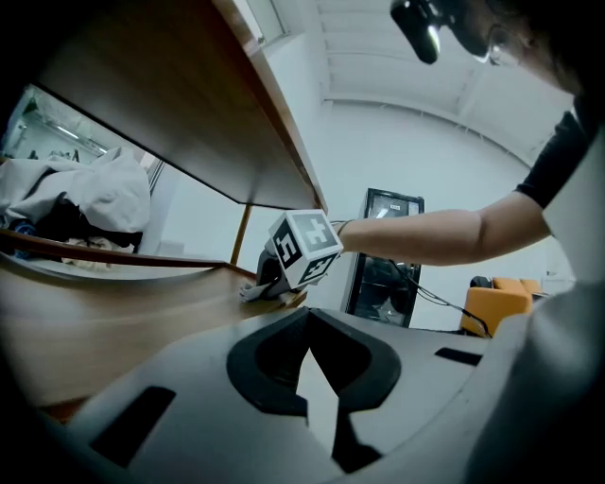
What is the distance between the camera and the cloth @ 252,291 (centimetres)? About 24.5 centimetres
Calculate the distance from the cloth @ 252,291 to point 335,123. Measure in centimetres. About 192.3 centimetres
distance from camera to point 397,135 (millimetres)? About 1207 millimetres
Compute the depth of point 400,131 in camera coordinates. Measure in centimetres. About 121.0 centimetres
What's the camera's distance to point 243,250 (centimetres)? About 80.3 centimetres
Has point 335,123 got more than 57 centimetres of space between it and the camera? Yes
